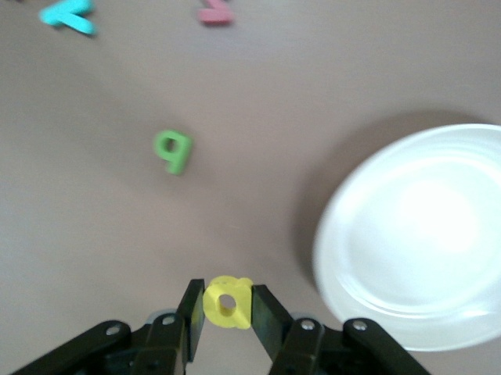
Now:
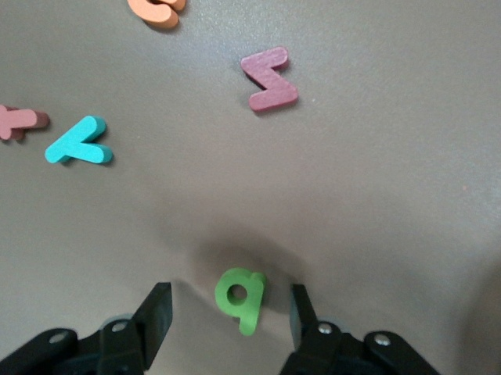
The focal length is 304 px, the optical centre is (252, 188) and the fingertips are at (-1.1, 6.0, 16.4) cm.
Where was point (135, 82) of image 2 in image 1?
out of view
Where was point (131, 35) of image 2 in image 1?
out of view
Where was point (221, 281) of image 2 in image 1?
[161, 135]
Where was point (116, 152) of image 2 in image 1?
[99, 28]
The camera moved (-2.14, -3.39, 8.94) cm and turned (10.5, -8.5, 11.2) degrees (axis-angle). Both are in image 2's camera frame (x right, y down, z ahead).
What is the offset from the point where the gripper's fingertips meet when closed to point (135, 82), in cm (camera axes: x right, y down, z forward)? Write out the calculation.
In image 1: out of view, so can't triangulate
Depth by eye ≈ 15.1 cm
Right of the camera = (x − centre x) × depth / focal length = (135 − 252) × 15.1 / 304 = -5.8 cm
Down from the camera = (y − centre y) × depth / focal length = (82 − 188) × 15.1 / 304 = -5.3 cm
From the fingertips = (right, down, depth) − fingertips = (-5.8, -5.3, 15.1) − (-1.1, 6.0, 16.4) = (-4.7, -11.3, -1.3) cm
Between the fingers? no
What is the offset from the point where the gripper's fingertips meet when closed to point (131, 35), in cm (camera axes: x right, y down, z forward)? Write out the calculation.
In image 1: out of view, so can't triangulate
Depth by eye ≈ 14.8 cm
Right of the camera ≈ -6.0 cm
Down from the camera ≈ -7.6 cm
From the fingertips = (right, down, depth) − fingertips = (-6.0, -7.6, 14.8) − (-1.1, 6.0, 16.4) = (-4.9, -13.6, -1.6) cm
Between the fingers? no
